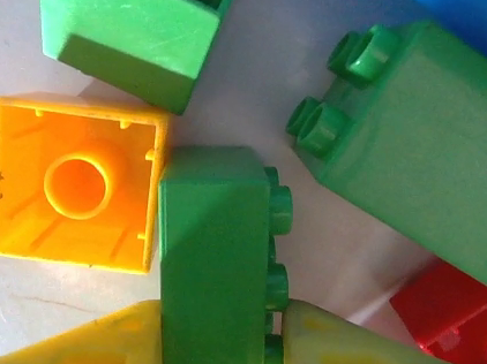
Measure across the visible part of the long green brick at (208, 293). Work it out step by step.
Physical size: about 2.3 cm
Edges: (162, 293), (287, 293)
Apparent size = 287 - 162 = 125 px
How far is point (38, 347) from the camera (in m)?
0.071
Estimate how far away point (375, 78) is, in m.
0.077
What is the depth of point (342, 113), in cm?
8.0
